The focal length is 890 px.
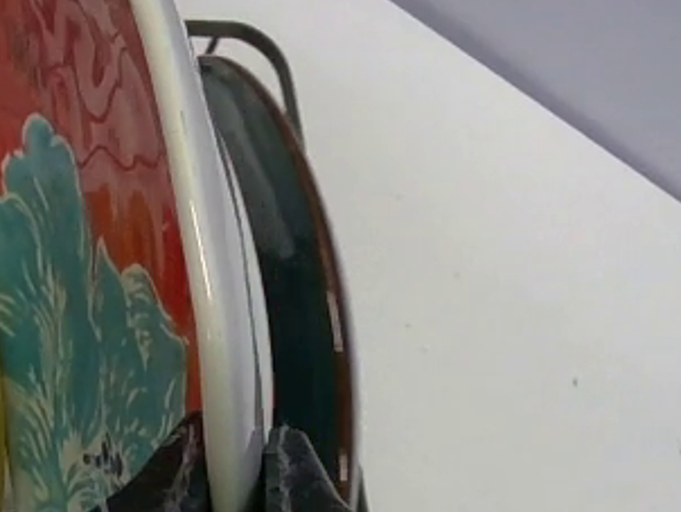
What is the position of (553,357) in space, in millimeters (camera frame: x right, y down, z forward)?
(120, 58, 509)

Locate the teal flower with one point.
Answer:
[59,292]

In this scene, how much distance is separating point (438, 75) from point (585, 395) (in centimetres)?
20.4

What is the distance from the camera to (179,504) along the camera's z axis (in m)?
0.10

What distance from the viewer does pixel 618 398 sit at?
518 millimetres

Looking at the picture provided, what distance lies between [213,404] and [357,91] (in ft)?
1.34

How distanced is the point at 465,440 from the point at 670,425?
0.14 m

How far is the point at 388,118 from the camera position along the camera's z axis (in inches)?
20.20

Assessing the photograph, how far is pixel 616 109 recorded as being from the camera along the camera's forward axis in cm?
54.6

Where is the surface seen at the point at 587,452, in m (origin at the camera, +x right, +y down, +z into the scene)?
(0.138, 0.111, 0.500)

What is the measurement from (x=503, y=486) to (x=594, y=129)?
0.23 meters

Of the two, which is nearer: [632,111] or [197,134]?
[197,134]

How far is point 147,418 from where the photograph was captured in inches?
6.82

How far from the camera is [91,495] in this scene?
0.21 meters

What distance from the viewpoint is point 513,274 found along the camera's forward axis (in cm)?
51.5

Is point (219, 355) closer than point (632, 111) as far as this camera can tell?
Yes

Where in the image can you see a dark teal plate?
(292, 246)

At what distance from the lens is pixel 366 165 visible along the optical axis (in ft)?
1.64

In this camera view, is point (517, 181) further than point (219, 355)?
Yes
